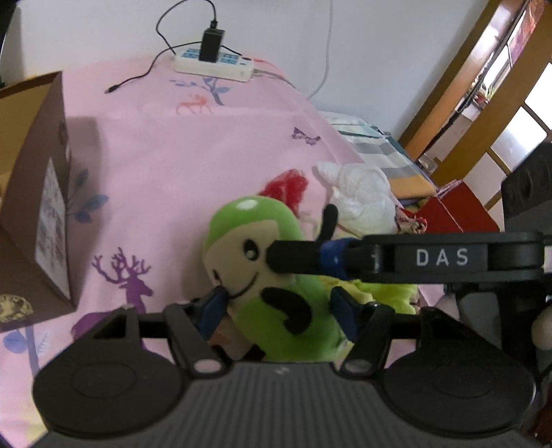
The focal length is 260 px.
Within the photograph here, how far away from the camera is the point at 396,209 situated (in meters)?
0.325

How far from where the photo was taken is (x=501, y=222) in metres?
1.037

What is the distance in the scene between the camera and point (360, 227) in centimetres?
25.9

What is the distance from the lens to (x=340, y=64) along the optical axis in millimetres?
699

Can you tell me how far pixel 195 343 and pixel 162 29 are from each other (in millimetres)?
606

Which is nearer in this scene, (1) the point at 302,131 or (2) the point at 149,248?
(2) the point at 149,248

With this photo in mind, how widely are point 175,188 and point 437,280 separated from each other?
0.786 feet

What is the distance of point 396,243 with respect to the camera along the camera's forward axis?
0.283ft

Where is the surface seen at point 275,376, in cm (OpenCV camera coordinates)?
(-0.2, 3.6, 5.6)

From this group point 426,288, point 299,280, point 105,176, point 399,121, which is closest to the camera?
point 299,280

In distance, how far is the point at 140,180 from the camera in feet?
0.757

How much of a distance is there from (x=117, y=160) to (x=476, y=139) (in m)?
1.458

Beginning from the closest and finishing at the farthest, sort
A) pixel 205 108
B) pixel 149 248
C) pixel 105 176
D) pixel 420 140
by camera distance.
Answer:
pixel 149 248, pixel 105 176, pixel 205 108, pixel 420 140

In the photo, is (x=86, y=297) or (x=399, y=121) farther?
(x=399, y=121)

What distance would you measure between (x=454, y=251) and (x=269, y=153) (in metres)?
0.287

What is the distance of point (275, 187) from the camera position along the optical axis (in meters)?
0.281

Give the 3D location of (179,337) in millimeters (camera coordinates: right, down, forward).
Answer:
(-34, 35, 73)

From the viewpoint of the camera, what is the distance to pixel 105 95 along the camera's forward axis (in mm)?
296

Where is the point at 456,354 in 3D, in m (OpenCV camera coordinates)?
(0.051, 0.038, 0.058)

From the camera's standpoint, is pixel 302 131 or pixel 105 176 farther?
pixel 302 131

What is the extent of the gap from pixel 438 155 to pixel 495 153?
73.3 cm

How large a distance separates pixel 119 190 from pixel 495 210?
1.539 meters

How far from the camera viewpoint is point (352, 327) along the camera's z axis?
0.111 metres
